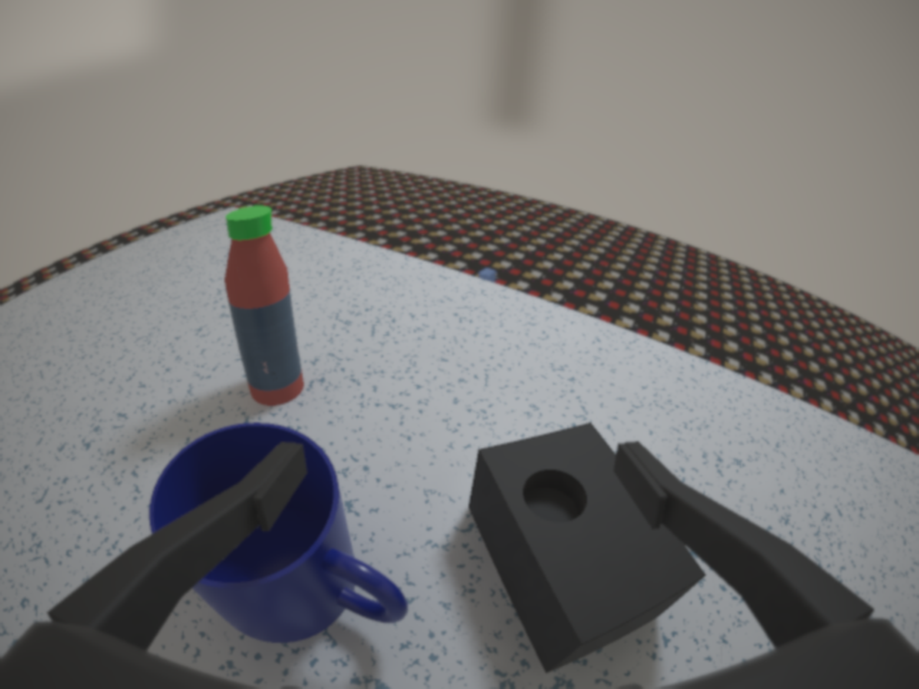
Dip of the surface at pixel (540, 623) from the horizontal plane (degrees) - 90 degrees
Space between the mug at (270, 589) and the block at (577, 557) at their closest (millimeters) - 54mm
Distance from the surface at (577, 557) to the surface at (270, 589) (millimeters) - 123mm
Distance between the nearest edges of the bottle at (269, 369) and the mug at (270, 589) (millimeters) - 93mm
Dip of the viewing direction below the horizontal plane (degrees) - 34 degrees
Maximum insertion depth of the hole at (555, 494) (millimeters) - 15mm
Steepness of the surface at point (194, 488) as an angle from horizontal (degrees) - 90 degrees
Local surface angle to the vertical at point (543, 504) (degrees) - 90 degrees
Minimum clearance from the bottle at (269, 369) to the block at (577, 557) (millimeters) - 154mm
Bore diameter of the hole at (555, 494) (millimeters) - 32mm
